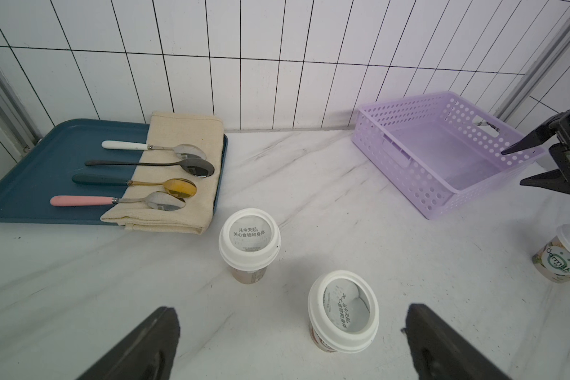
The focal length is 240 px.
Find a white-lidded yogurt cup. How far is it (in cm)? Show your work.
Position in the image: (343, 303)
Edges: (309, 314), (378, 309)
Size in pixels = sqrt((378 - 309)^2 + (314 - 309)^2) = 69 px
Actual size ≈ 7.0 cm
Depth = focal length * actual size / size in pixels = 240 * 7.0 / 69 = 24.3 cm
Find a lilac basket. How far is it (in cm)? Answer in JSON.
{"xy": [427, 139], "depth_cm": 62.1}
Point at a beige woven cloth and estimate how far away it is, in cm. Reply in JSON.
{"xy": [197, 130], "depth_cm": 46.8}
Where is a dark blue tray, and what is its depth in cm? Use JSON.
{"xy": [17, 202], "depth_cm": 34.2}
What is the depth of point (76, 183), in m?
0.376
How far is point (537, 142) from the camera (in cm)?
33.9
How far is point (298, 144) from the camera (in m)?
0.525
